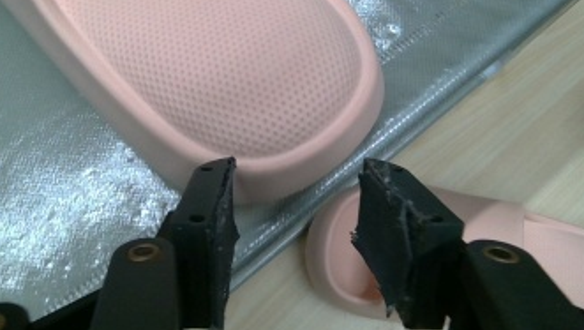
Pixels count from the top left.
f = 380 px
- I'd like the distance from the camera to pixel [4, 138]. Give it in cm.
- Somewhere near 29.0 cm.
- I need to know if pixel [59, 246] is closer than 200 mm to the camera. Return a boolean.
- False
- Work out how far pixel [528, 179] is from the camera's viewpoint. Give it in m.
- I'd say 0.349 m.
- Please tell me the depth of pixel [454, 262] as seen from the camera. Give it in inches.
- Estimated at 3.2 in.
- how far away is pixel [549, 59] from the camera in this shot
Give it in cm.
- Pixel [549, 59] sits about 38.9 cm away.
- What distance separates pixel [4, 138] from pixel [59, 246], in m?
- Straight line: 0.099 m.
